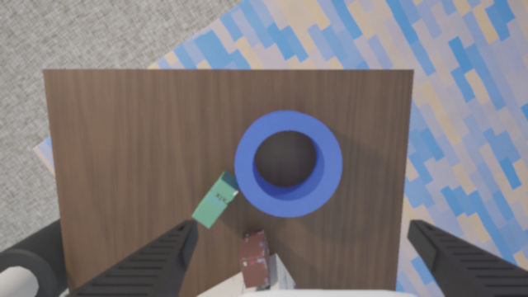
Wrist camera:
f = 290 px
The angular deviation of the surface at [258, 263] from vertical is 90 deg.
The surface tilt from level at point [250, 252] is 90 deg.
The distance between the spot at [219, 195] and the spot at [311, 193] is 9.9 cm.
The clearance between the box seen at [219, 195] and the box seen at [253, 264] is 4.2 cm.
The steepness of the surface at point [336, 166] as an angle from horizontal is 0 deg.
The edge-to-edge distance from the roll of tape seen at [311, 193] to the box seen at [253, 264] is 3.8 cm.
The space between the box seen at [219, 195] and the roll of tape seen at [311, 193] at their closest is 0.5 cm.
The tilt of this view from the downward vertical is 9 deg.
